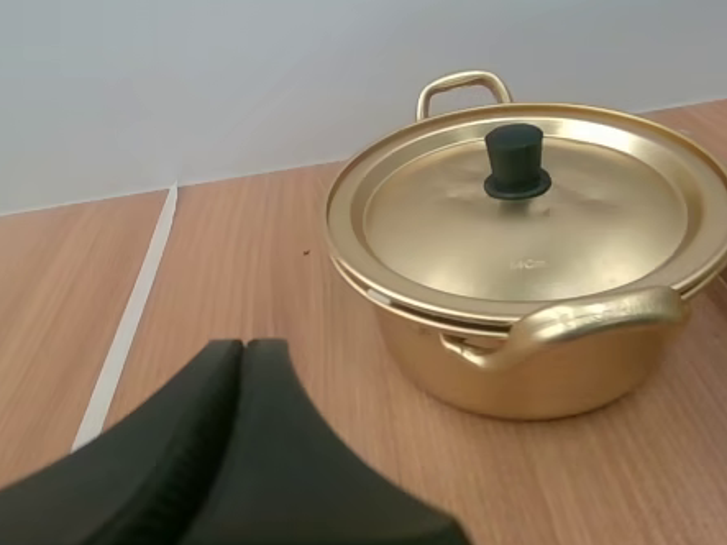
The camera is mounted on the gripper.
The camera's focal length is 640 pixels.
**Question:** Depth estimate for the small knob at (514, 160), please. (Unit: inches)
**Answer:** 10.3 inches.

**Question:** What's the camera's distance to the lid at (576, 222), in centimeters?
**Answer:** 25.6 centimeters.

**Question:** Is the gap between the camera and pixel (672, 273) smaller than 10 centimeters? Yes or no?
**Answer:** No.

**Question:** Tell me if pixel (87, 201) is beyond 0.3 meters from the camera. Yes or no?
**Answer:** Yes.

